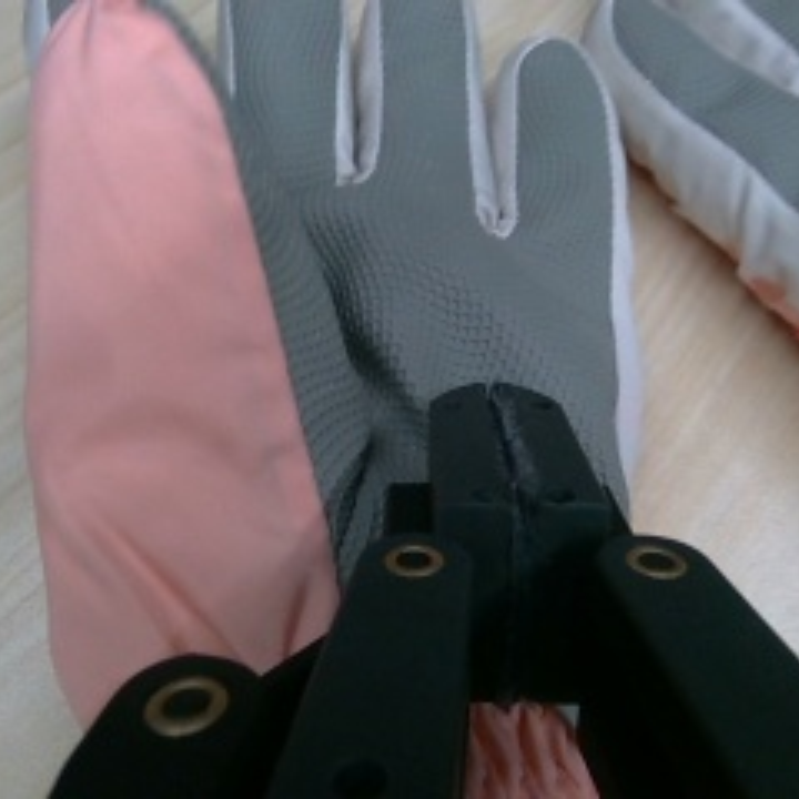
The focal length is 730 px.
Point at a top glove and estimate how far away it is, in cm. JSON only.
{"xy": [321, 254], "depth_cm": 13.3}
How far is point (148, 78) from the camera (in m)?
0.145
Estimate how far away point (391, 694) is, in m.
0.055
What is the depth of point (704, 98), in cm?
14.6
